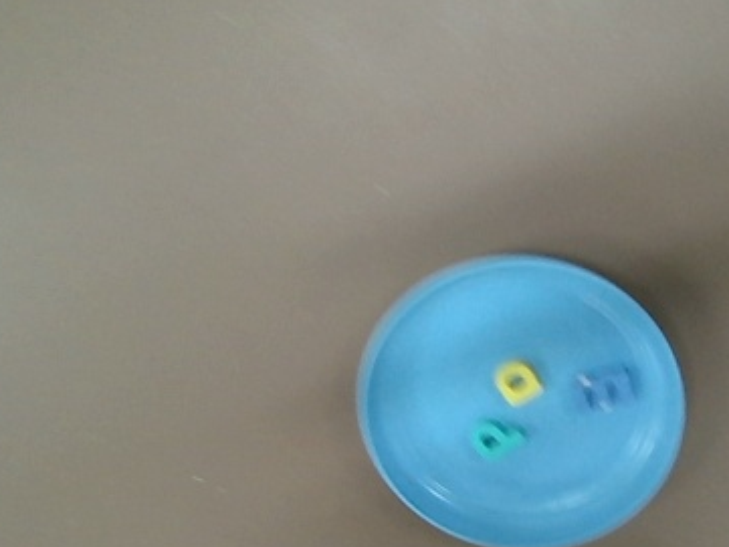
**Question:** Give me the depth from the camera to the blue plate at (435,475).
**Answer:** about 0.504 meters

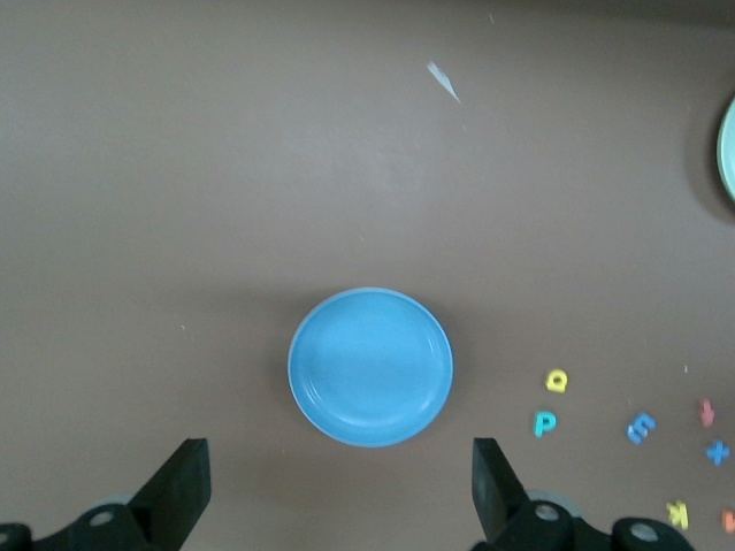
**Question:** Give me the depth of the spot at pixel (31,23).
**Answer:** about 0.501 meters

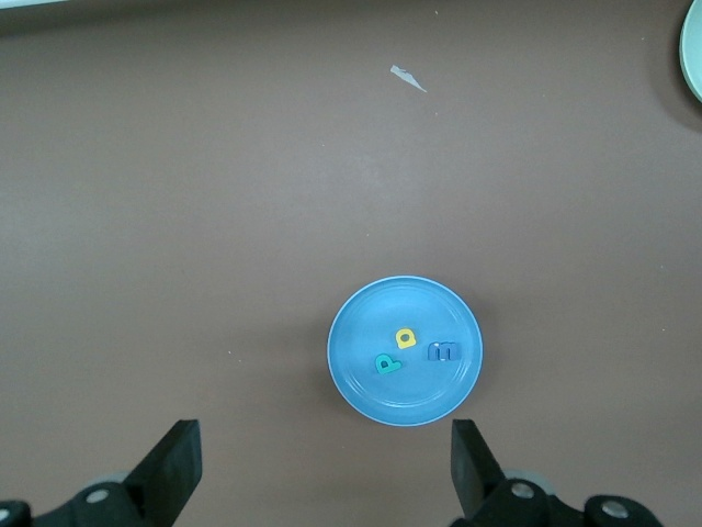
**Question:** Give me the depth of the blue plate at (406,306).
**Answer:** about 0.556 meters

